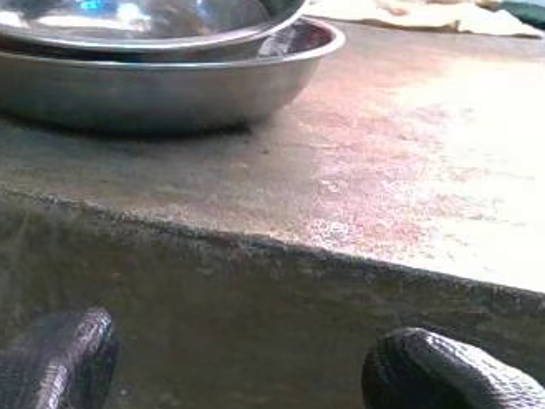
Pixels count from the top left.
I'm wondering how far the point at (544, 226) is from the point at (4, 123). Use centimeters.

18.0 centimeters

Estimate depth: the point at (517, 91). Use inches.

14.4 inches

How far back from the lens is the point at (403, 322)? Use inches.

6.6 inches

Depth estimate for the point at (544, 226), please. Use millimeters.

197 millimeters

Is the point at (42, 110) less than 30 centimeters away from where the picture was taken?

yep

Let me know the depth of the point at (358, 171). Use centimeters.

22.7 centimeters

